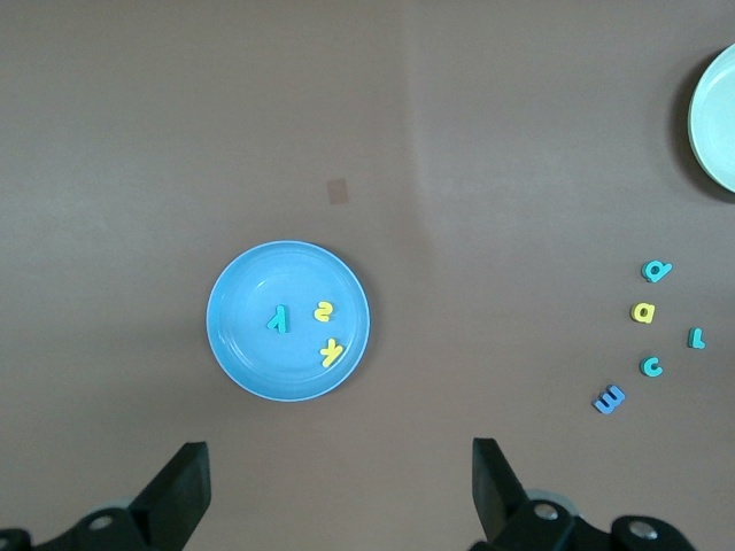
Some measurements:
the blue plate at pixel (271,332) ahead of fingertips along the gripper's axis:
39.3 cm
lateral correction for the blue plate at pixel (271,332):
left
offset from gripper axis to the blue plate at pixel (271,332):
left by 11.5 cm, down by 3.7 cm
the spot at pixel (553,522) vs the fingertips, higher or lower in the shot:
lower
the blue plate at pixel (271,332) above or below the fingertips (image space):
above
